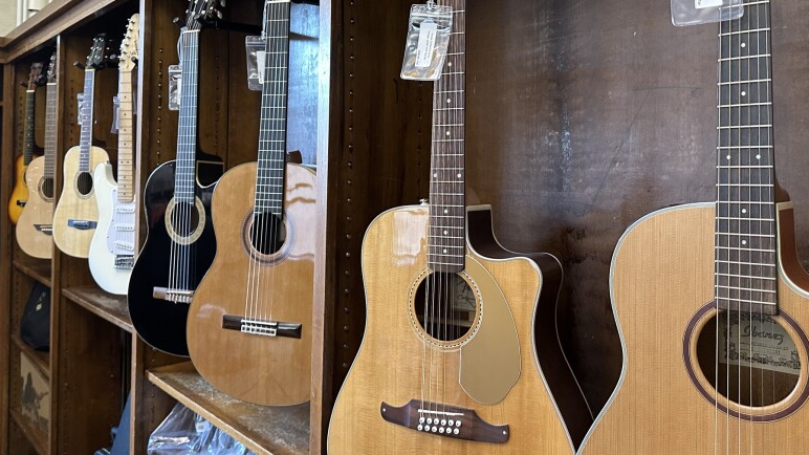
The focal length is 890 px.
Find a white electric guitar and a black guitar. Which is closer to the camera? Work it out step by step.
White electric guitar: pixel (119, 190), depth ≈ 260.7 cm
Black guitar: pixel (177, 206), depth ≈ 223.1 cm
Comparison: 223.1 < 260.7
Answer: black guitar
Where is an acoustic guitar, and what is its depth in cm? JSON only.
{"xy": [262, 240], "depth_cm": 194.4}
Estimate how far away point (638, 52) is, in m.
1.606
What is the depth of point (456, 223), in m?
1.531
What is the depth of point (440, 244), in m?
1.535
